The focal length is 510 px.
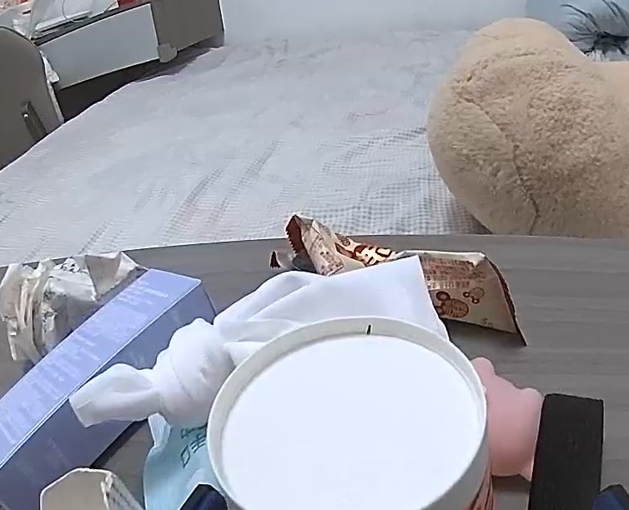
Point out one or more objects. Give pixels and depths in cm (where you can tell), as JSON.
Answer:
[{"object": "knotted white cloth", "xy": [237, 342]}, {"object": "pale blue packet", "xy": [176, 467], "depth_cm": 16.4}, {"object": "snack wrapper", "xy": [454, 283], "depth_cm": 20.5}, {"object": "grey wooden table", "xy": [621, 333], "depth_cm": 19.5}, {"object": "black band", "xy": [562, 492]}]

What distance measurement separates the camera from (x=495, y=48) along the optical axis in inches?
13.55

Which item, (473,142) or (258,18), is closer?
(473,142)

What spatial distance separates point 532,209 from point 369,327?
29.1 cm

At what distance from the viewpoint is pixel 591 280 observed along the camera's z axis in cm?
22.9

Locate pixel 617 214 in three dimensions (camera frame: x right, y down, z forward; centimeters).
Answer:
(22.7, -4.1, 34.4)

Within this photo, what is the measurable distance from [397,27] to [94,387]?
167.1 cm

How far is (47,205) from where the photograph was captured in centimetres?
75.2

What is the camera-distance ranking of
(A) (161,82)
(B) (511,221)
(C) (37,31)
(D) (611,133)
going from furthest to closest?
(C) (37,31), (A) (161,82), (B) (511,221), (D) (611,133)

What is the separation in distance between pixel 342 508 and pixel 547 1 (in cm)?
122.8

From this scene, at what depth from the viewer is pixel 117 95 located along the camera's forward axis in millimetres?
1396

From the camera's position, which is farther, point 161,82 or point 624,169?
point 161,82

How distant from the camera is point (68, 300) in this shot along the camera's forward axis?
0.769 ft

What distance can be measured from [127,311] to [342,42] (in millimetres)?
1420

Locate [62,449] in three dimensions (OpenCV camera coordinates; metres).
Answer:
(-0.101, 0.068, 0.172)

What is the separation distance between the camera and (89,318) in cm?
22.1

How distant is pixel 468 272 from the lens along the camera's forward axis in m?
0.197

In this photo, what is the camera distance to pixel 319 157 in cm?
66.9
